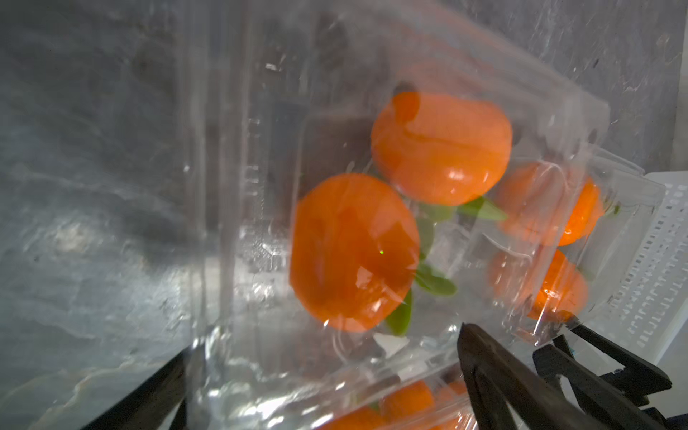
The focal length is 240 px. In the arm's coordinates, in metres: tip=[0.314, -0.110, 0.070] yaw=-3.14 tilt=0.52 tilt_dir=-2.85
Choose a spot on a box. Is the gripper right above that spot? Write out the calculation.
Box: at (261, 186)
Spot straight below the gripper: (296, 267)
Error right in the image: about -0.016 m
Error up in the image: about 0.049 m
Image right, in the arm's axes = (cos(yaw), sin(yaw)) = (cos(-3.14), sin(-3.14)) = (-1.000, -0.002)
Image up, in the arm's axes = (-sin(yaw), cos(yaw)) = (0.002, -1.000)
Move = error right * image right + error up * image up = -0.016 * (-1.000, -0.002) + 0.049 * (0.002, -1.000) = (0.016, -0.049) m
Target = tip + move = (0.314, -0.110) + (0.016, -0.049) = (0.330, -0.159) m
Distance to move = sqrt(0.016^2 + (-0.049)^2) = 0.052 m
Lined up (within 0.02 m)? 0.052 >= 0.02, so no
